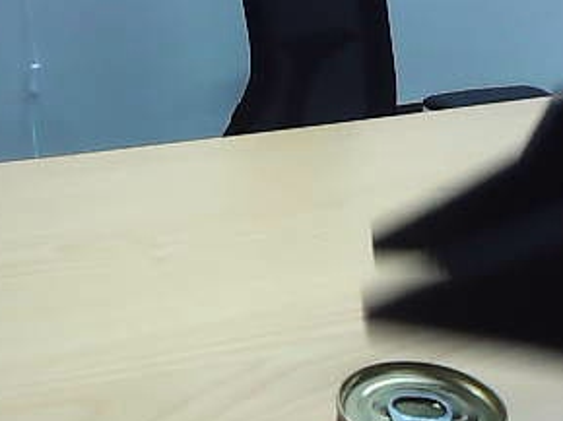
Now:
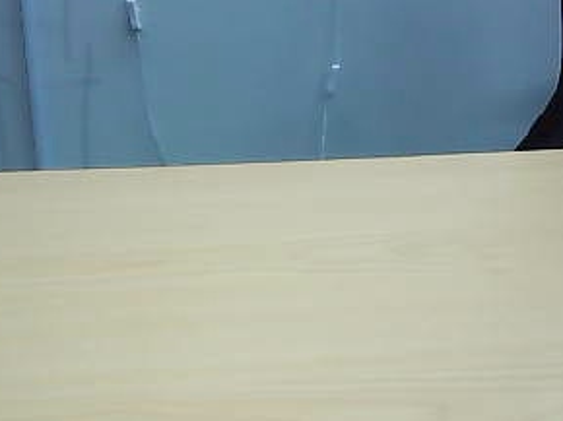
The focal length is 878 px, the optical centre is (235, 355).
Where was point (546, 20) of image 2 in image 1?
[234, 13]
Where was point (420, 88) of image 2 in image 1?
[124, 84]
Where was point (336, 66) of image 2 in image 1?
[36, 67]
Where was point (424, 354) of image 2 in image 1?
[83, 350]
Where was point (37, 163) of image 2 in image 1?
out of view
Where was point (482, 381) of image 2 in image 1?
[139, 369]
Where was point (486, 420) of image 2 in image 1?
[140, 407]
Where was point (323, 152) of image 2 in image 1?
[37, 154]
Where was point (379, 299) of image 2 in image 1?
[42, 301]
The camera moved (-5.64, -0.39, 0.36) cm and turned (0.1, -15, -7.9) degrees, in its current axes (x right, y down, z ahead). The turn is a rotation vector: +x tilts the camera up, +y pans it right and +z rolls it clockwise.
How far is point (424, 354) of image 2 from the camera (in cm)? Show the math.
Same point in image 1: (83, 350)
Lens distortion: small
Corrected for the turn = (83, 350) rotated by (-0.1, 15, 7.9) degrees = (316, 347)
Shift in x = 316 - 424 = -108 px
Pixels from centre = 316 - 235 = 81 px
Depth = (focal length × move right - pixels from centre × move ahead) / shift = (878 × (-5.64) - 81 × 0.36) / (-108) = (-4951.92 - 29.16) / (-108) = -4981.08 / (-108) = 46.1 cm
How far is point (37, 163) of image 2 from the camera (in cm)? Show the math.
Same point in image 1: out of view, so can't triangulate
Depth by eye ≈ 202.2 cm
